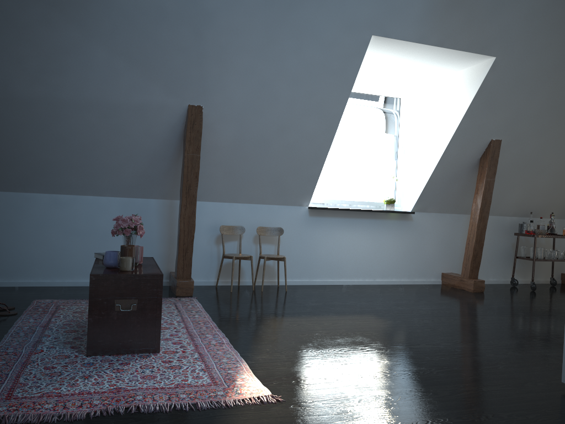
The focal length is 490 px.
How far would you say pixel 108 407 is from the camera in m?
2.17

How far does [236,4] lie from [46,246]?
3061 millimetres

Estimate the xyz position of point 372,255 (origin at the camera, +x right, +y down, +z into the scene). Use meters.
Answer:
(1.14, 0.56, 6.23)

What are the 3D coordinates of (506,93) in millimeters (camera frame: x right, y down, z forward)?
(2475, -1306, 5400)

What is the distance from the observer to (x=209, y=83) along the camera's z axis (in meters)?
4.57

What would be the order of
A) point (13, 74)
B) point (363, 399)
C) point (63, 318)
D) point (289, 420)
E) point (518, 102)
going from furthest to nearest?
point (518, 102)
point (13, 74)
point (63, 318)
point (363, 399)
point (289, 420)

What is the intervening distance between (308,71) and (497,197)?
11.3 ft

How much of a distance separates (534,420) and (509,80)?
4.04 metres

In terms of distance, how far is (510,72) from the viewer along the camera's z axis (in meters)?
5.21

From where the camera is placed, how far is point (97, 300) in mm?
2906

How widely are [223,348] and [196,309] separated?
116 cm

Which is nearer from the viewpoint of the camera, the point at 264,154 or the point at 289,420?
the point at 289,420

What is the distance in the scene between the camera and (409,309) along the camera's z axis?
477 centimetres

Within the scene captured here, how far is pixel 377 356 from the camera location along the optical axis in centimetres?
318

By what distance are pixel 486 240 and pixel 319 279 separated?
255 centimetres

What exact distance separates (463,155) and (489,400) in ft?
12.9

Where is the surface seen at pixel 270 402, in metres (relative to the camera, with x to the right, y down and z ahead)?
(-0.06, 0.91, 2.34)

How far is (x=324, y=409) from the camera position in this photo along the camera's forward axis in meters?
2.31

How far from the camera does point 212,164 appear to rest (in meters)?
5.21

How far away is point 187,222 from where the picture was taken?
488 centimetres

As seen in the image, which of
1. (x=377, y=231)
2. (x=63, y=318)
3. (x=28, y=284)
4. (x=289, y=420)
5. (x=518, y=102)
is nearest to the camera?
(x=289, y=420)

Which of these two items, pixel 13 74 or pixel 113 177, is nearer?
pixel 13 74

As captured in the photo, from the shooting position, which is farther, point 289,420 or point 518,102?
point 518,102
